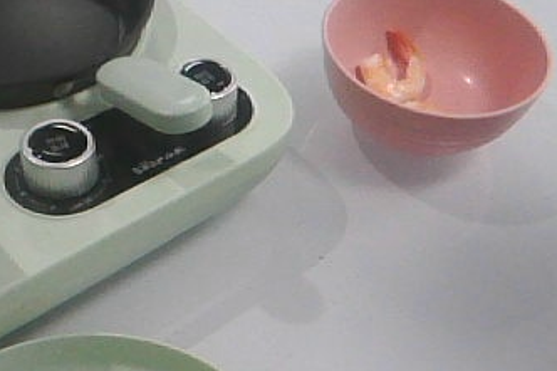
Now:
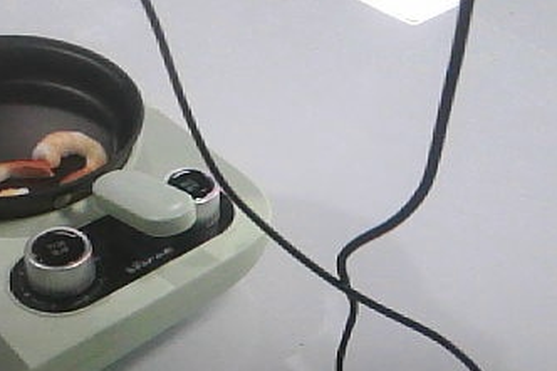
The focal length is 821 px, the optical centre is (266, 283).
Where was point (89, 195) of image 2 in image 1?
[93, 84]
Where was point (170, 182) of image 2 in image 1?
[183, 73]
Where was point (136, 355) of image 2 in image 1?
[142, 262]
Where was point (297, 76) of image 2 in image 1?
out of view
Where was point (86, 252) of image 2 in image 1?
[89, 149]
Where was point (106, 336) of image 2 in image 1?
[110, 242]
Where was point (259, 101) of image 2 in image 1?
out of view
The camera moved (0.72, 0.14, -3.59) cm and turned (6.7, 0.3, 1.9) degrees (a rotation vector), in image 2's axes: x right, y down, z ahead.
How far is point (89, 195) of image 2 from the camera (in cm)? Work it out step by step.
In image 1: (93, 84)
Lens distortion: small
Corrected for the turn = (93, 84) rotated by (-6.7, -0.3, -1.9) degrees = (87, 189)
Shift in y = 189 - 195 = -6 px, too small to triangulate
Depth ~ 46.5 cm
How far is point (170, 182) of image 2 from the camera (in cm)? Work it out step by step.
In image 1: (183, 73)
Lens distortion: small
Corrected for the turn = (183, 73) rotated by (-6.7, -0.3, -1.9) degrees = (175, 176)
Shift in y = 176 - 182 = -6 px, too small to triangulate
Depth ~ 45.3 cm
